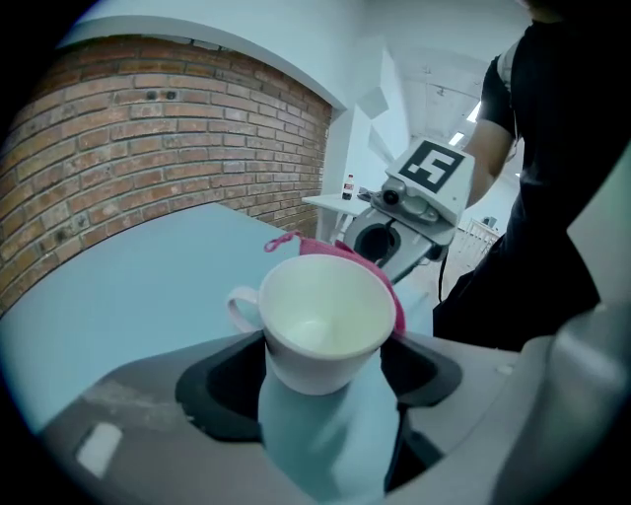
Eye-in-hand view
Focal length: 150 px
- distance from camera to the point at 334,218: 34.4 inches
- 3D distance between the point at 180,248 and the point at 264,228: 7.9 inches
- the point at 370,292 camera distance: 4.2 inches
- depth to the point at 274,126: 23.7 inches
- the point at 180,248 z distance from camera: 9.9 inches
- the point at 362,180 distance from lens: 52.3 inches
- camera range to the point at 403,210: 5.5 inches
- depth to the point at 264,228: 14.5 inches
